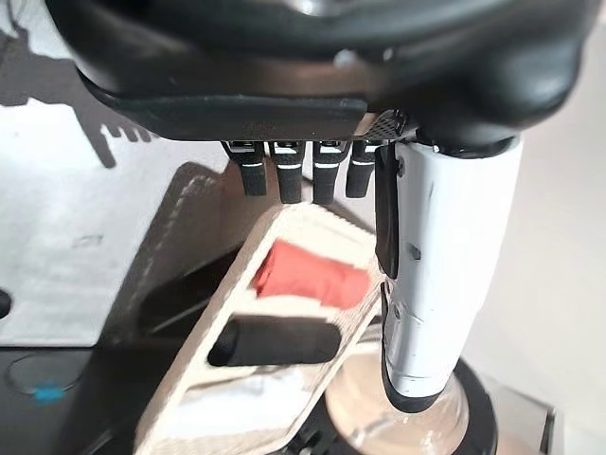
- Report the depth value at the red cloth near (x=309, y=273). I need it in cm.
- 39.3 cm
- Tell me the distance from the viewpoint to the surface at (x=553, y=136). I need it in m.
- 1.625 m
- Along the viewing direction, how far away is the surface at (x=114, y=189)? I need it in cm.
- 53.2 cm
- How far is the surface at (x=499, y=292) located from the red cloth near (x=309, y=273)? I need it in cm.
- 180.3 cm
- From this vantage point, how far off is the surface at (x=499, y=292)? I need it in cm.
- 177.7 cm
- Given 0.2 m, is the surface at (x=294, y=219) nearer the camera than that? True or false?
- False
